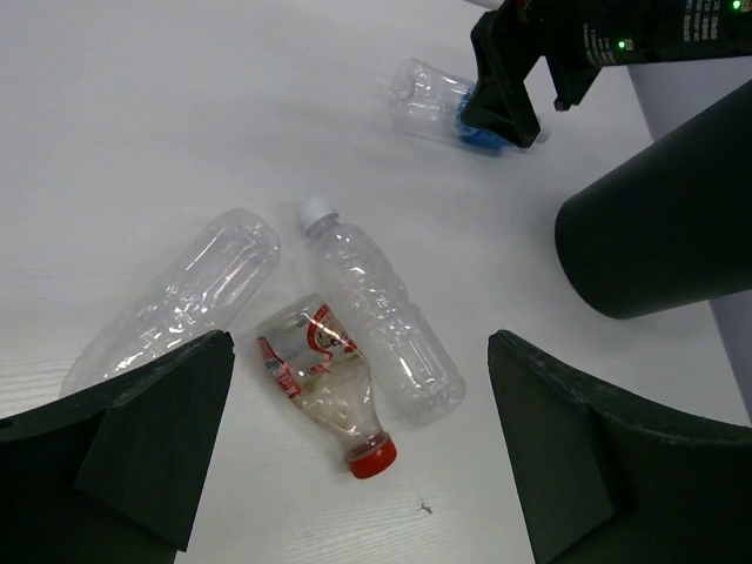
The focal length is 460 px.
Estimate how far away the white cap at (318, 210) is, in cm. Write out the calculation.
True size: about 2.8 cm
Edges: (300, 219), (329, 205)
Size in pixels = sqrt((329 - 300)^2 + (219 - 205)^2) = 32 px
Depth = focal length * true size / size in pixels = 460 * 2.8 / 32 = 40.2 cm
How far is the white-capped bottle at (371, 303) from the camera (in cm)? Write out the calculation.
True size: about 21.0 cm
Edges: (308, 202), (442, 415)
Size in pixels = sqrt((442 - 308)^2 + (415 - 202)^2) = 252 px
Depth = focal length * true size / size in pixels = 460 * 21.0 / 252 = 38.3 cm
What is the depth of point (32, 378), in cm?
30.5
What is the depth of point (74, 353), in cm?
31.9
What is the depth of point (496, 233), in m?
0.53
